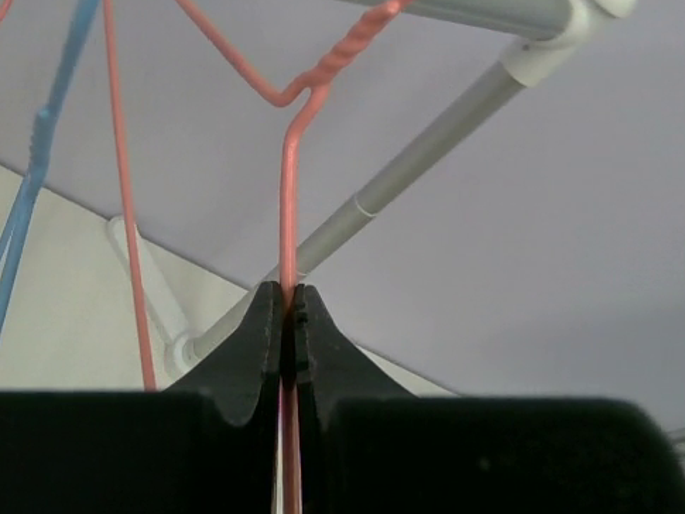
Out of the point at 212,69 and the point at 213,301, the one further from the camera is the point at 213,301.
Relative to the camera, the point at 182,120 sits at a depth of 52.1 centimeters.
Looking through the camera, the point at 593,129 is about 47.0 centimeters away.
